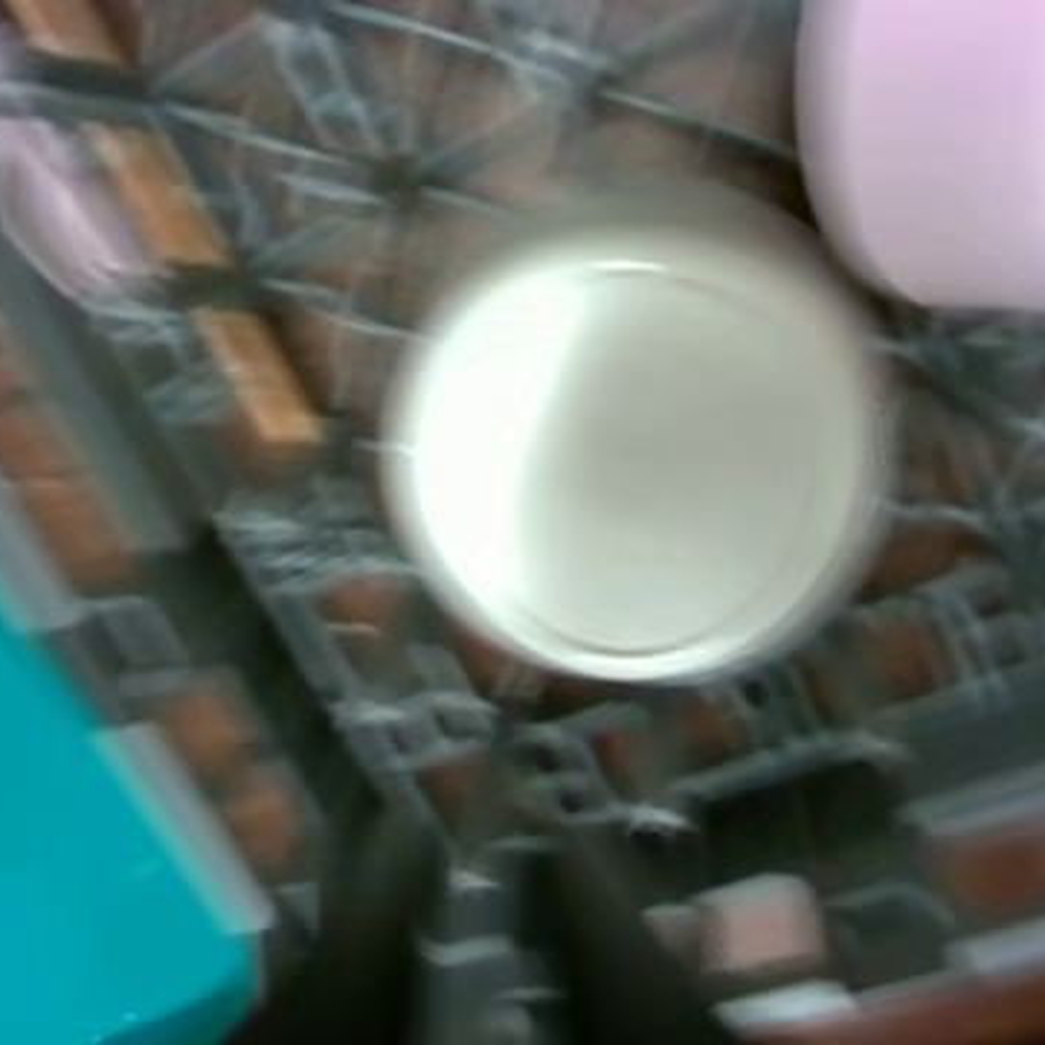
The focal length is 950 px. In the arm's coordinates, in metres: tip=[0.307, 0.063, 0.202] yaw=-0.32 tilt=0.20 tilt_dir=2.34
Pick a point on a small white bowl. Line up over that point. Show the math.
Small white bowl: at (637, 410)
Where the gripper would land: (578, 517)
Gap right in the image: about 0.010 m
Gap up in the image: about 0.022 m
Image right, in the arm's axes = (cos(yaw), sin(yaw)) = (cos(-0.32), sin(-0.32)) = (0.949, -0.315)
Image up, in the arm's axes = (-sin(yaw), cos(yaw)) = (0.315, 0.949)
Move = gap right * image right + gap up * image up = 0.010 * (0.949, -0.315) + 0.022 * (0.315, 0.949) = (0.016, 0.018) m
Target = tip + move = (0.307, 0.063) + (0.016, 0.018) = (0.323, 0.081) m
Length of the move = sqrt(0.016^2 + 0.018^2) = 0.024 m
Lined up already (within 0.02 m)? 0.024 >= 0.02, so no
